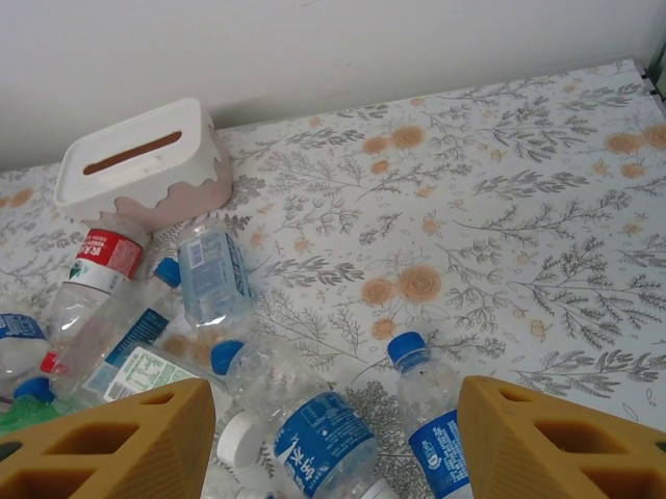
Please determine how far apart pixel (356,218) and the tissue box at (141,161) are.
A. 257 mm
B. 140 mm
A.
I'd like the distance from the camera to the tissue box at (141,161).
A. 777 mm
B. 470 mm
B.
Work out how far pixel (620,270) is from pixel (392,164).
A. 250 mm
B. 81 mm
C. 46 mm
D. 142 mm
A.
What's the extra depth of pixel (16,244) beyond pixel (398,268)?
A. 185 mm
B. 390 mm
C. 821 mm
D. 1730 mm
A.
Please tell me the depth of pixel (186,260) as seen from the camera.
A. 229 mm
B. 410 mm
B.
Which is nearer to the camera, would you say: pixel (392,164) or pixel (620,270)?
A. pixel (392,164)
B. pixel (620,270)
B.
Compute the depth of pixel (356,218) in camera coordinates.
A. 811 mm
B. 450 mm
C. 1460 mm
B.
